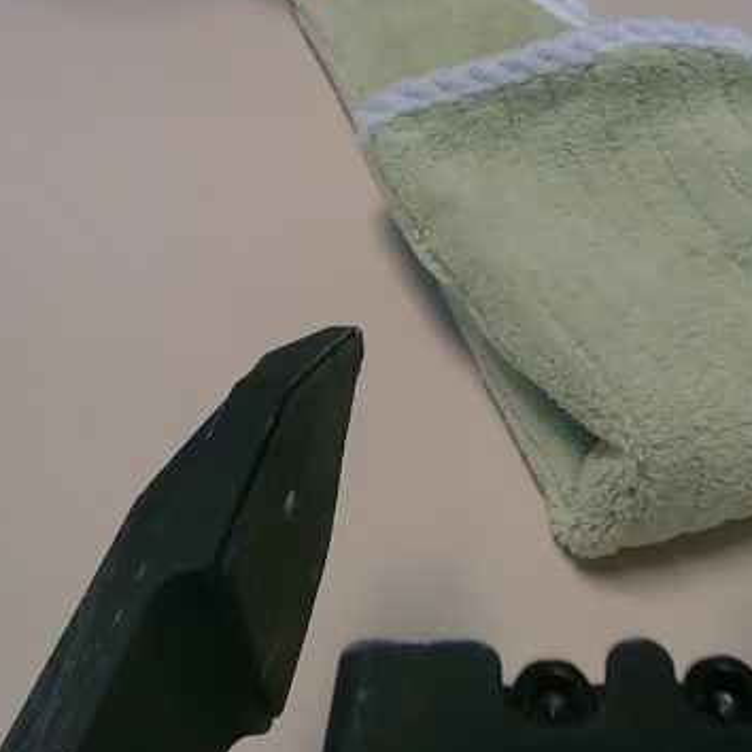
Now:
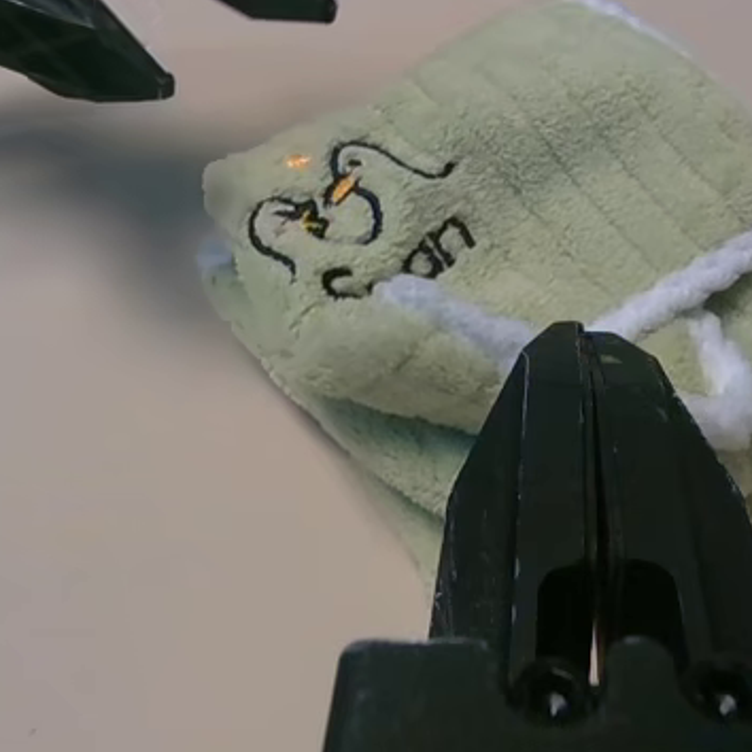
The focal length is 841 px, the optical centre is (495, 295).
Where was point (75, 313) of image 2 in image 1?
[148, 194]
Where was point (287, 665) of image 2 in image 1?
[360, 575]
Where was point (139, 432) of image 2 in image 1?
[212, 323]
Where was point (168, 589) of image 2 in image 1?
hidden
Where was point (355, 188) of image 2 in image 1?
moved
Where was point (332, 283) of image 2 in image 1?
moved
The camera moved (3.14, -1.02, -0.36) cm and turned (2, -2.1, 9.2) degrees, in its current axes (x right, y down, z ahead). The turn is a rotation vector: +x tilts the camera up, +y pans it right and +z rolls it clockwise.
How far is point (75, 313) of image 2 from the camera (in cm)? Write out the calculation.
Same point in image 1: (148, 194)
Lens distortion: small
Without the rotation = (148, 194) rotated by (-2, 2.1, -9.2) degrees = (175, 278)
Shift in x = 175 - 75 = 100 px
Pixels from centre = 175 - 495 = -320 px
Depth = (focal length * move right - pixels from centre * move ahead) / shift = (841 * 3.14 - (-320) * (-0.36)) / 100 = (2640.74 - 115.2) / 100 = 2525.54 / 100 = 25.3 cm
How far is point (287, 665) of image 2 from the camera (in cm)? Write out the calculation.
Same point in image 1: (360, 575)
Lens distortion: small
Without the rotation = (360, 575) rotated by (-2, 2.1, -9.2) degrees = (439, 622)
Shift in x = 439 - 287 = 152 px
Pixels from centre = 439 - 495 = -56 px
Depth = (focal length * move right - pixels from centre * move ahead) / shift = (841 * 3.14 - (-56) * (-0.36)) / 152 = (2640.74 - 20.16) / 152 = 2620.58 / 152 = 17.2 cm
